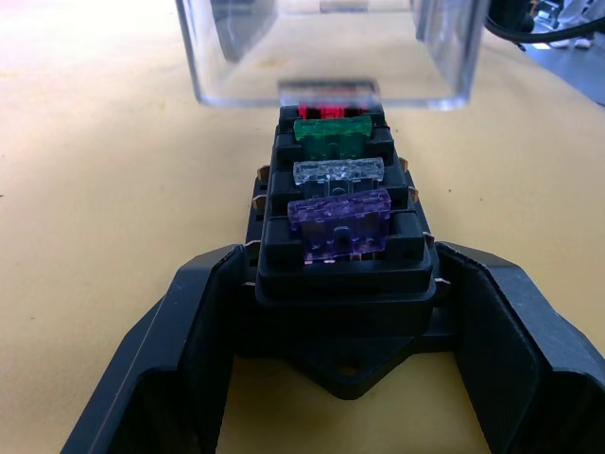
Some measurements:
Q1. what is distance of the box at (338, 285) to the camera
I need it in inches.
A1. 3.1in

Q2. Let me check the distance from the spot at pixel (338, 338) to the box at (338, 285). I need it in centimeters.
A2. 1.2cm

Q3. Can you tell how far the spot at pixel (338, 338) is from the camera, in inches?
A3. 3.2in

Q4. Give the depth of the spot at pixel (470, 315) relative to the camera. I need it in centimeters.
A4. 7.6cm

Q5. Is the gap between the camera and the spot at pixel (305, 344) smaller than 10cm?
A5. Yes

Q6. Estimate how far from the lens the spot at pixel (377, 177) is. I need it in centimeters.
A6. 9.8cm

